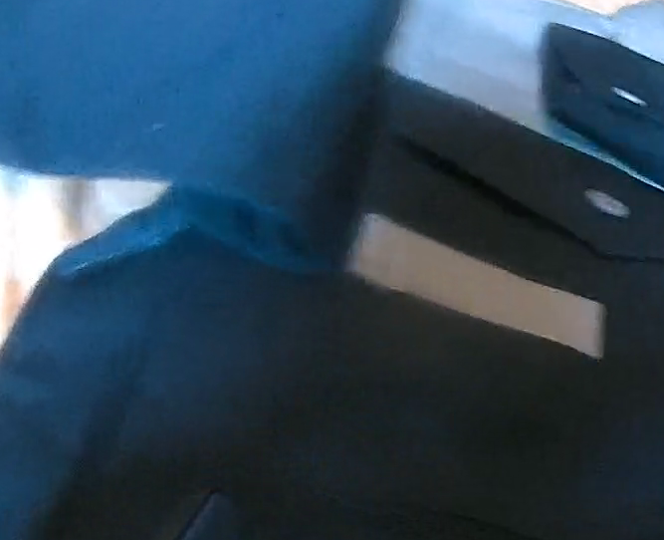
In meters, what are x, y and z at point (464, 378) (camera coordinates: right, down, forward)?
(0.037, 0.031, 0.169)

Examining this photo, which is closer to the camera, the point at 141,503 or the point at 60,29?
the point at 141,503

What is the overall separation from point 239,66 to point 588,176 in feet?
0.469

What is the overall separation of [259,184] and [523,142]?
4.66 inches

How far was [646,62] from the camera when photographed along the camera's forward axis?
0.943ft

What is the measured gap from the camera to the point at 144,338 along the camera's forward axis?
157 mm

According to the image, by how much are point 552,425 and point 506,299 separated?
0.144ft

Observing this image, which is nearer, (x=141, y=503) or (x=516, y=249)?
(x=141, y=503)

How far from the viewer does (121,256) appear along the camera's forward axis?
0.169 meters

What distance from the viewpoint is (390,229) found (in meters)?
0.196

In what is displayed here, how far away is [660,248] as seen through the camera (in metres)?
0.220

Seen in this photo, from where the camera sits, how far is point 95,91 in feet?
0.644

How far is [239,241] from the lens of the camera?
0.575 feet

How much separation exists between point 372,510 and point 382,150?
0.416 feet

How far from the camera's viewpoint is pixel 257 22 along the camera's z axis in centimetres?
22.0

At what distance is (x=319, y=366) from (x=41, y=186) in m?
0.109

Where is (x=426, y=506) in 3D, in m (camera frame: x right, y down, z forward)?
(0.022, 0.059, 0.145)

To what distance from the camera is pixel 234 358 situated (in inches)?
6.26

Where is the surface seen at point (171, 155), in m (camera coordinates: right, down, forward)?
(-0.049, -0.034, 0.178)

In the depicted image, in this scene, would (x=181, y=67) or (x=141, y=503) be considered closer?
(x=141, y=503)

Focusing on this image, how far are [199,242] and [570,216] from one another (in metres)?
0.133
